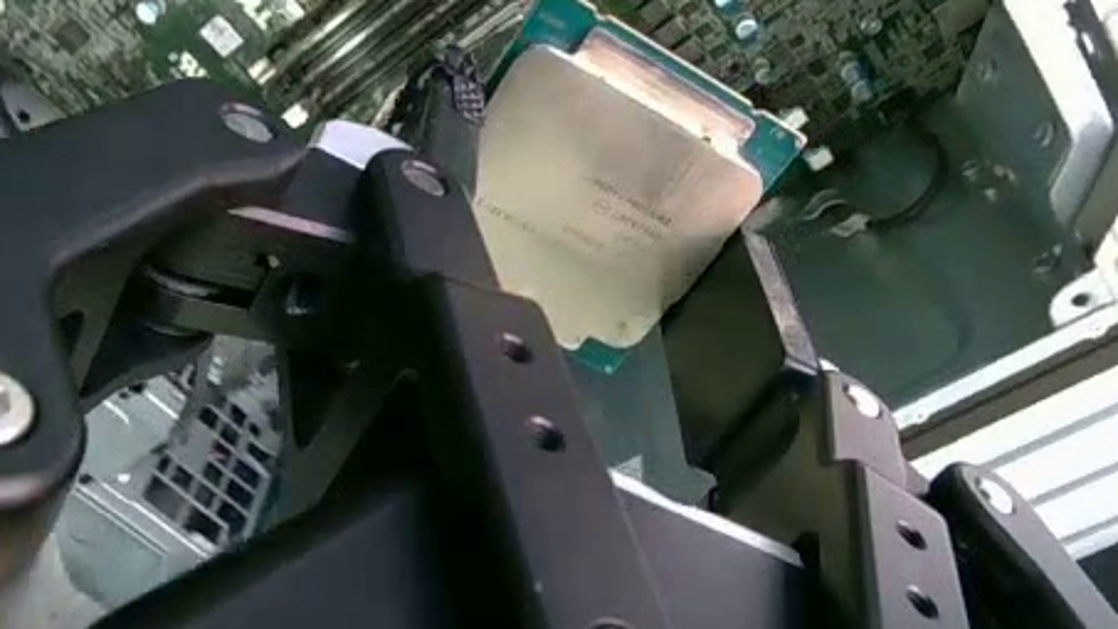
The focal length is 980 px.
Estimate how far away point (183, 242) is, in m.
0.101
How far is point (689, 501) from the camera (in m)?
0.309
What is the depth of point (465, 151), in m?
0.131
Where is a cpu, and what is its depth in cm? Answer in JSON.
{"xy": [615, 191], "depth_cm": 14.9}
